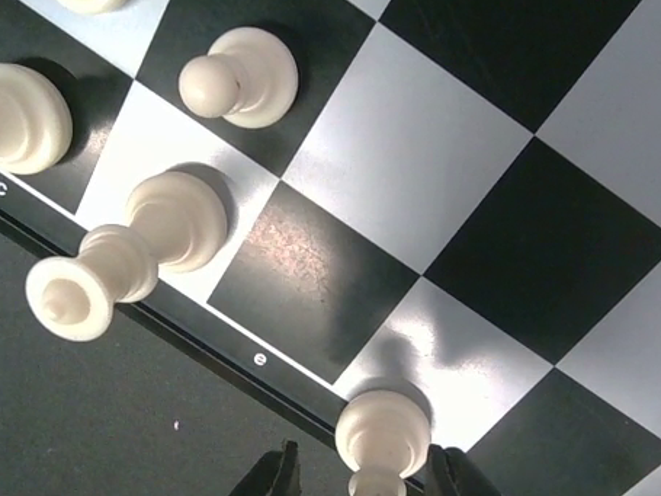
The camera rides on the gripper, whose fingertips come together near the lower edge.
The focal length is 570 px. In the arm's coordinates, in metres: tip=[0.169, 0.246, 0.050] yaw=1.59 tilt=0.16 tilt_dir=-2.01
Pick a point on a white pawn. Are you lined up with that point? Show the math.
White pawn: at (243, 82)
Where the gripper would land: (376, 408)
Gap right in the image ≈ -0.018 m
Gap up in the image ≈ 0.063 m
Image right, in the arm's axes = (cos(yaw), sin(yaw)) = (cos(1.59), sin(1.59)) = (-0.019, 1.000)
Image up, in the arm's axes = (-sin(yaw), cos(yaw)) = (-1.000, -0.019)
Move = gap right × image right + gap up × image up = -0.018 × (-0.019, 1.000) + 0.063 × (-1.000, -0.019) = (-0.063, -0.019) m
Goal = tip + move = (0.169, 0.246) + (-0.063, -0.019) = (0.106, 0.227) m
Length of the move = √((-0.063)² + (-0.019)²) = 0.066 m
Lined up (within 0.02 m)? 0.066 ≥ 0.02, so no
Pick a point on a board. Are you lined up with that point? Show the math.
Board: at (523, 211)
Where the gripper would land: (376, 408)
Gap right in the image ≈ 0.025 m
Gap up in the image ≈ 0.041 m
Image right, in the arm's axes = (cos(yaw), sin(yaw)) = (cos(1.59), sin(1.59)) = (-0.019, 1.000)
Image up, in the arm's axes = (-sin(yaw), cos(yaw)) = (-1.000, -0.019)
Move = gap right × image right + gap up × image up = 0.025 × (-0.019, 1.000) + 0.041 × (-1.000, -0.019) = (-0.041, 0.024) m
Goal = tip + move = (0.169, 0.246) + (-0.041, 0.024) = (0.128, 0.270) m
Length of the move = √((-0.041)² + 0.024²) = 0.048 m
Lined up (within 0.02 m)? 0.048 ≥ 0.02, so no
